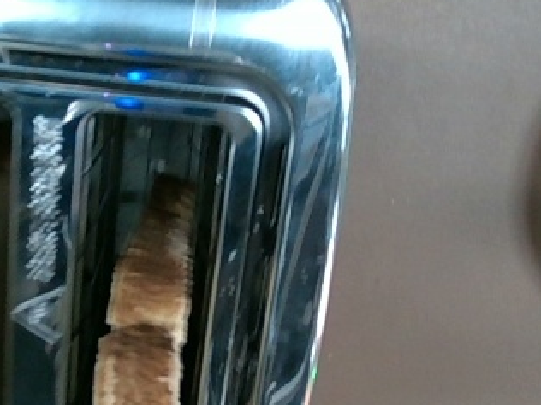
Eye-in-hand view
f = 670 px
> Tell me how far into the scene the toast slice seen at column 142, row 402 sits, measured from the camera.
12.5 centimeters
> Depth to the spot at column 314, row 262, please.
17.6 centimeters
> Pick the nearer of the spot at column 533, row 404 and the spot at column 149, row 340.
the spot at column 149, row 340
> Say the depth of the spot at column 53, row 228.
16.0 centimeters
